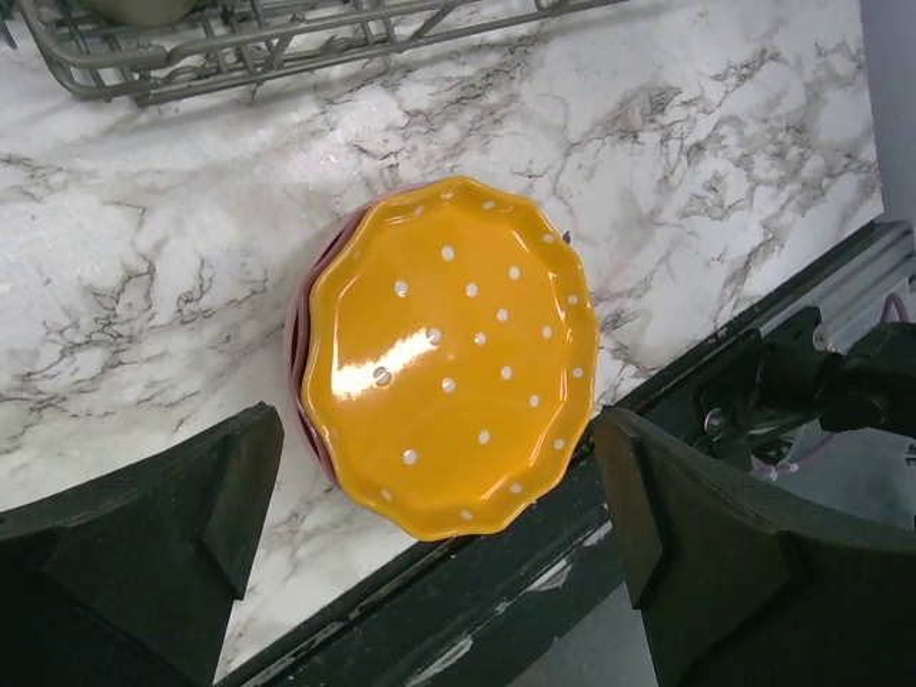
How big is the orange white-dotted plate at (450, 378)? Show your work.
Real size ≈ 19.2 cm
Opposite edges: (433, 538), (467, 179)
Size in the image = √((467 - 433)² + (538 - 179)²) = 361 px
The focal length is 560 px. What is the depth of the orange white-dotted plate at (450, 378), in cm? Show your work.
Distance from the camera = focal length × real size / size in the image = 560 × 19.2 / 361 = 29.8 cm
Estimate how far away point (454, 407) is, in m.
0.318
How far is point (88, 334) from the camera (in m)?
0.269
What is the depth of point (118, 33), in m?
0.260
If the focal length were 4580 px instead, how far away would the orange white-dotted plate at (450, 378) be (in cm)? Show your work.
Distance from the camera = focal length × real size / size in the image = 4580 × 19.2 / 361 = 243.6 cm
